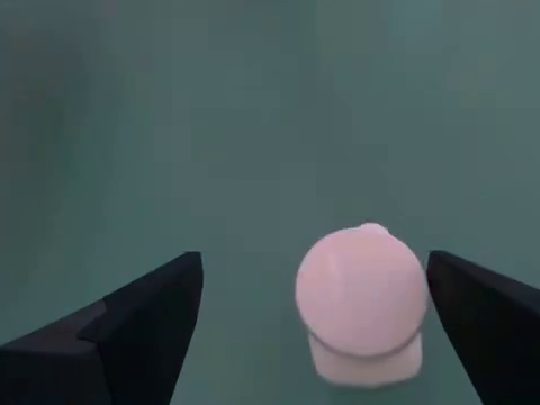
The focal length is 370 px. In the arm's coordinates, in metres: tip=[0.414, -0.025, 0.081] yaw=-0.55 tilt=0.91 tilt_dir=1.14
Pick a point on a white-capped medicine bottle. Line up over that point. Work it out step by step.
White-capped medicine bottle: pixel (361, 295)
Going straight down, the gripper lands at: (317, 272)
Error right in the image ≈ 0.013 m
Error up in the image ≈ -0.007 m
Image right, in the arm's axes = (cos(yaw), sin(yaw)) = (cos(-0.55), sin(-0.55)) = (0.853, -0.523)
Image up, in the arm's axes = (-sin(yaw), cos(yaw)) = (0.523, 0.853)
Move = error right × image right + error up × image up = 0.013 × (0.853, -0.523) + (-0.007) × (0.523, 0.853) = (0.007, -0.013) m
Target = tip + move = (0.414, -0.025) + (0.007, -0.013) = (0.421, -0.038) m
Distance to move = √(0.007² + (-0.013)²) = 0.015 m
Lined up before the move (within 0.02 m)? 0.015 < 0.02, so yes
